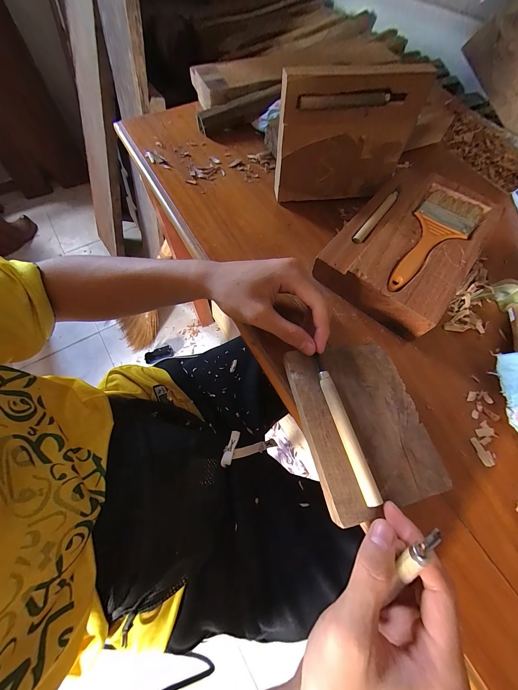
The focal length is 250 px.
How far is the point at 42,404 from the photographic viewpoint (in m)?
0.268

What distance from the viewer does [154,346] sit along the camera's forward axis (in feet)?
3.325

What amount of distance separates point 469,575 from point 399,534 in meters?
0.114

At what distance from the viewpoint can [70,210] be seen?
51.08 inches

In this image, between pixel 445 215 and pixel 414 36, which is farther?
pixel 414 36

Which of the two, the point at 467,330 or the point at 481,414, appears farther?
the point at 467,330

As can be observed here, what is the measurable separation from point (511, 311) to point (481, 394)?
11.4 cm

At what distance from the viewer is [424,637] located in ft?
0.462

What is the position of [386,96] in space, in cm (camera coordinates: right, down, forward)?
(14.3, -27.9, 27.5)

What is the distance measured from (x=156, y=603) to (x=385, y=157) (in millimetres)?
608

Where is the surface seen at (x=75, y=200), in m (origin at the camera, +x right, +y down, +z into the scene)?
(-0.957, -0.754, 1.280)

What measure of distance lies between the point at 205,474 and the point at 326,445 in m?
0.188

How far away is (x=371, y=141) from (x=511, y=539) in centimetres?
44.1

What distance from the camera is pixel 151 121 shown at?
45.6 centimetres

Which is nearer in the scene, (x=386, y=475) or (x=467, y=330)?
(x=386, y=475)

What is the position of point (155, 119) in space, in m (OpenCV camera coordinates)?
(-0.188, -0.411, 0.448)

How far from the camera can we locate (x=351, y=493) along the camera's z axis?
0.191 meters

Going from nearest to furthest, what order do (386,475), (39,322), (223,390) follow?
(386,475) → (39,322) → (223,390)

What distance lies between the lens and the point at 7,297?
247 millimetres

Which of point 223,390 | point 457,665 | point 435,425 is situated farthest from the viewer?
point 223,390

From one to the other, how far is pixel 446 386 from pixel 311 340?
0.553ft

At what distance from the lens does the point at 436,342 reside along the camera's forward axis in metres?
0.289

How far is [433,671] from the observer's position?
130 mm
